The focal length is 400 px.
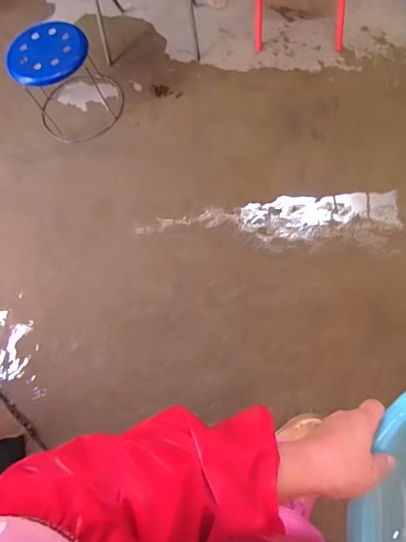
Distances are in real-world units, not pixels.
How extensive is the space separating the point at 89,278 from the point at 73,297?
0.255ft

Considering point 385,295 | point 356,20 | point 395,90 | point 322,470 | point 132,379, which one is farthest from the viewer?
point 356,20

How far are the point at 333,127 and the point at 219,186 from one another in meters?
0.476

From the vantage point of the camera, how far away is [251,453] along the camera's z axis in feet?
1.017

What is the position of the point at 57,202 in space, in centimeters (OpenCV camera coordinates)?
(-51.0, -24.7, 147.0)

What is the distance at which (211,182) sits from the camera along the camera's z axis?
57.29 inches

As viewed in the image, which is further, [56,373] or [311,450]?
[56,373]

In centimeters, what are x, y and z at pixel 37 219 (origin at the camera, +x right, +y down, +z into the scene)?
(-57.8, -18.8, 147.0)

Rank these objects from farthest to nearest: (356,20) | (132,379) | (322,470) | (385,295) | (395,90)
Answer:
(356,20)
(395,90)
(132,379)
(385,295)
(322,470)

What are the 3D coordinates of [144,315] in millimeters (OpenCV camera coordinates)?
(-182, 135, 1312)

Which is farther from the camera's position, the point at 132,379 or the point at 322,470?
the point at 132,379

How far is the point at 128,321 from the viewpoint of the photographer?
1.322 metres

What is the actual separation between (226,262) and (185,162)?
1.459ft

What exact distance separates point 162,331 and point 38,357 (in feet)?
1.299

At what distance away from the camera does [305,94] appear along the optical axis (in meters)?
1.486

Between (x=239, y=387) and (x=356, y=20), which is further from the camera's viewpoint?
(x=356, y=20)

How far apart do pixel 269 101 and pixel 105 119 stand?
64.4cm

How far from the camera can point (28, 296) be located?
4.611ft

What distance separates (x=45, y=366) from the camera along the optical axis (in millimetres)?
1325

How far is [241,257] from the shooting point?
4.276 ft

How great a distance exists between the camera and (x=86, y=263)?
1.397m

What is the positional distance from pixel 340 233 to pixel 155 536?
115.4cm

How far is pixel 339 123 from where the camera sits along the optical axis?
140.1cm
